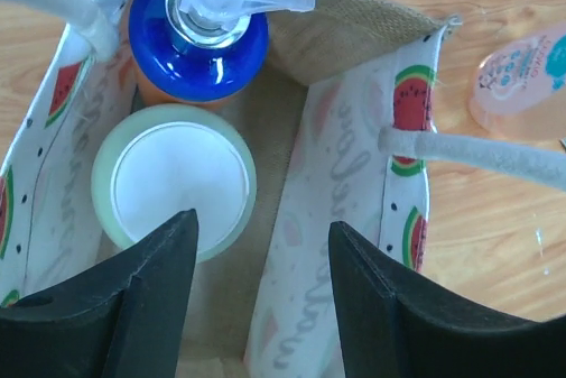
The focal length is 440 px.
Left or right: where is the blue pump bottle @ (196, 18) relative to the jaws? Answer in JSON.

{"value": "left"}

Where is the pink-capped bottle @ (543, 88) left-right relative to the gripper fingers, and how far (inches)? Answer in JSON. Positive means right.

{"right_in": 7.1}

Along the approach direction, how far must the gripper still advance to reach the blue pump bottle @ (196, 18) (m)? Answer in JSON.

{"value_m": 0.045}

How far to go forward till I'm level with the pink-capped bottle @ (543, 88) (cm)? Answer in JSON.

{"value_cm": 14.5}

